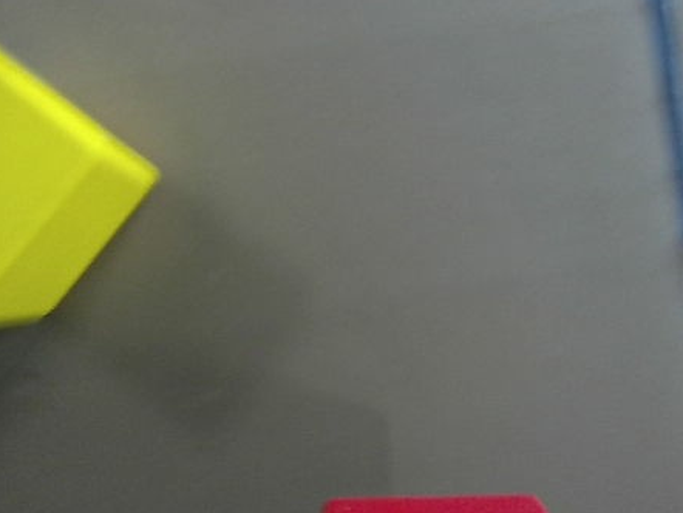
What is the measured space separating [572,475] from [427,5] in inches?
5.60

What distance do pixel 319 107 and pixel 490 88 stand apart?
5.0 centimetres

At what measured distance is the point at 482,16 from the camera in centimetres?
20.8

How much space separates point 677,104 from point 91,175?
0.16 metres

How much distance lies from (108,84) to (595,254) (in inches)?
5.77

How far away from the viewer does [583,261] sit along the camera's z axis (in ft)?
0.67

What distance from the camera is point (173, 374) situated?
0.664ft

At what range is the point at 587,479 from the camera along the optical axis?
7.99 inches

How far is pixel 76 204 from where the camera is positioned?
0.536ft

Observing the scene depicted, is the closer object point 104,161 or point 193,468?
point 104,161

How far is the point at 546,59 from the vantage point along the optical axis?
0.21 metres

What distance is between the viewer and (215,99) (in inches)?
8.10

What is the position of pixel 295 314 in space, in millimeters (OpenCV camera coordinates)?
(-13, 16, 204)

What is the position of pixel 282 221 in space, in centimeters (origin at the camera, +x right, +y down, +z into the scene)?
(-1.7, -1.0, 20.5)

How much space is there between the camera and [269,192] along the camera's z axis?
20.5 centimetres

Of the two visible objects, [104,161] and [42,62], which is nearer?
[104,161]

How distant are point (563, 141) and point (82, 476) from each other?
165 mm

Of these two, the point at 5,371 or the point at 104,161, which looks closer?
the point at 104,161

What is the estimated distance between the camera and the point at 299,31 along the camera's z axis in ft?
0.68

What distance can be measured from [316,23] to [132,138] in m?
0.06

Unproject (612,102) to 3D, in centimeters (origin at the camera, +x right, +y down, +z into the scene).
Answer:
(8.0, -4.5, 20.7)
